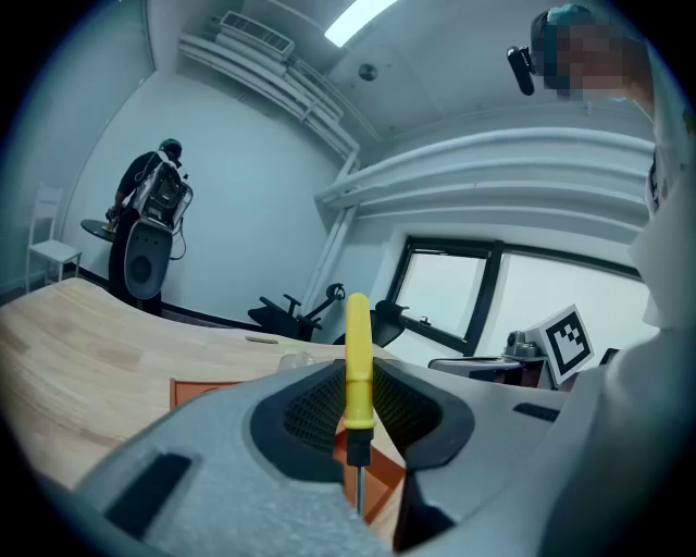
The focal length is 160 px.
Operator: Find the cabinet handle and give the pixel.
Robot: not in the image
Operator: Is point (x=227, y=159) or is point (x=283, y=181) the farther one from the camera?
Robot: point (x=283, y=181)
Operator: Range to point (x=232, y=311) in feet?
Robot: 5.5
